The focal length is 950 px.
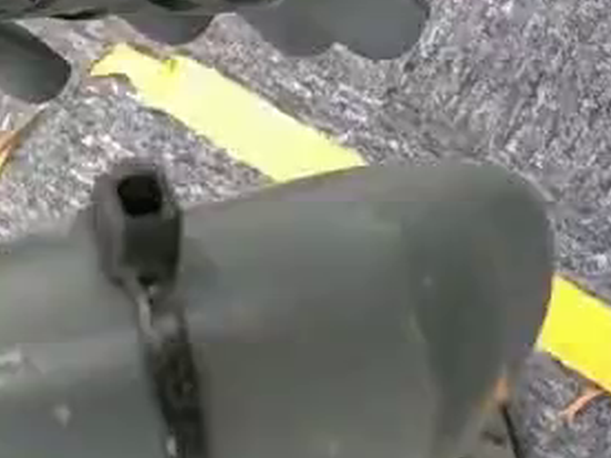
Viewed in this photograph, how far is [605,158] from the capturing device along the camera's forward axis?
0.564m

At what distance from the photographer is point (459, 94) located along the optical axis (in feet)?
1.945

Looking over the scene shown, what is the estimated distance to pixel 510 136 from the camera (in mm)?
584

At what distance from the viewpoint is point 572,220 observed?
0.573 m

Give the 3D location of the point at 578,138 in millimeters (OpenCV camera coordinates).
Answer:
(153, -51, 568)

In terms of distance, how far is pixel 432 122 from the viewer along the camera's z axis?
1.972ft

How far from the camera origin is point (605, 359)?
0.570 metres

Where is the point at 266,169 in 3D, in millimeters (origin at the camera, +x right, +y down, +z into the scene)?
(-28, -40, 649)

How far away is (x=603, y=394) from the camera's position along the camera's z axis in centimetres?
57.1

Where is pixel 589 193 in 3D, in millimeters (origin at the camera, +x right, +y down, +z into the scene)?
(160, -19, 568)

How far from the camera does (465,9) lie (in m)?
0.588

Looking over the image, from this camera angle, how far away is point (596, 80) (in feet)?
1.845
